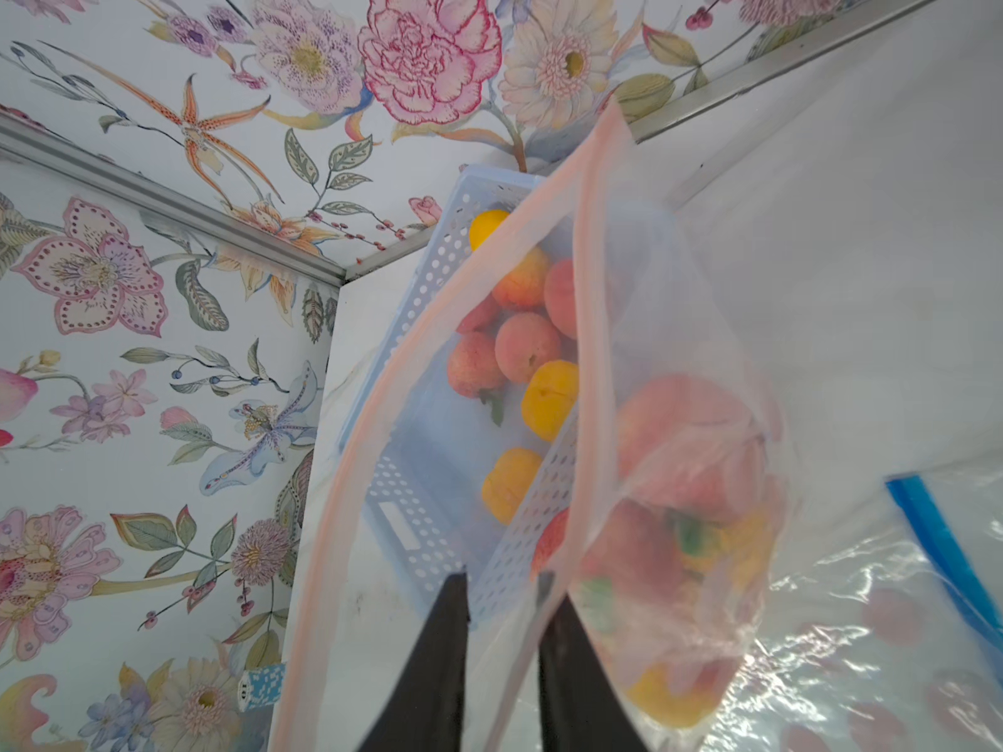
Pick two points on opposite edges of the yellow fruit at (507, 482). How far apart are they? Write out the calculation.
True size ≈ 5.5 cm
Endpoints: (491, 512), (526, 449)
Size in the image = sqrt((526 - 491)^2 + (512 - 449)^2) = 72 px
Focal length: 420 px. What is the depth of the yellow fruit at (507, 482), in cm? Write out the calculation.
Depth = focal length * true size / size in the image = 420 * 5.5 / 72 = 32.1 cm
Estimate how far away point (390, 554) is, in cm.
37.7
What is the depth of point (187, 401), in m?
0.61
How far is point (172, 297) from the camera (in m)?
0.61
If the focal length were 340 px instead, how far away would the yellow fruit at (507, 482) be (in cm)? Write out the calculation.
Depth = focal length * true size / size in the image = 340 * 5.5 / 72 = 26.0 cm
